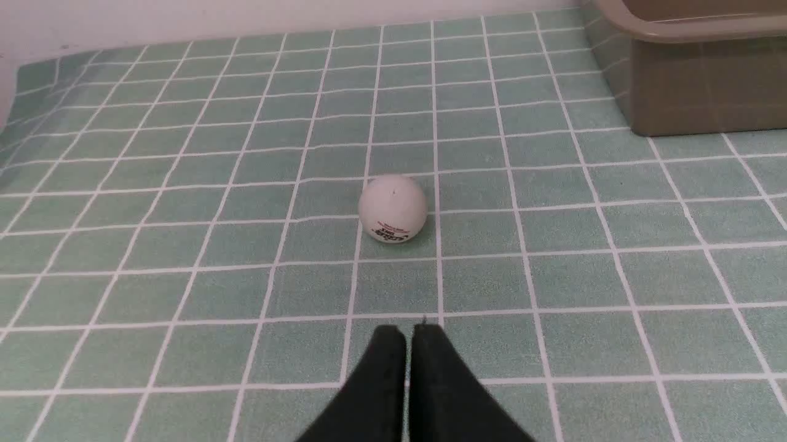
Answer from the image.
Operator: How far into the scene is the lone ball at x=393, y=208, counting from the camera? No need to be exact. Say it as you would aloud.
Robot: twelve inches
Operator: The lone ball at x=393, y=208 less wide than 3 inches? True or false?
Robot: true
